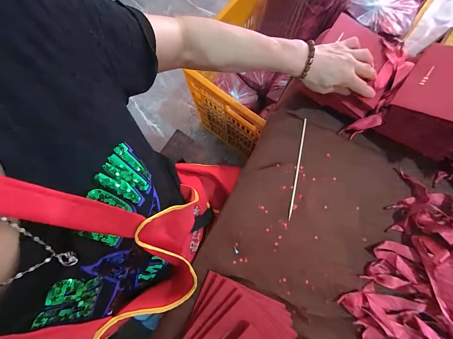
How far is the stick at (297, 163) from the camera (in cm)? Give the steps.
Opposite edges: (305, 118), (289, 220)
Actual size ~ 19.6 cm
Size in the image = sqrt((305 - 289)**2 + (220 - 118)**2) = 103 px
Focal length ~ 210 px
Distance from the camera = focal length * actual size / size in the image = 210 * 19.6 / 103 = 40.0 cm
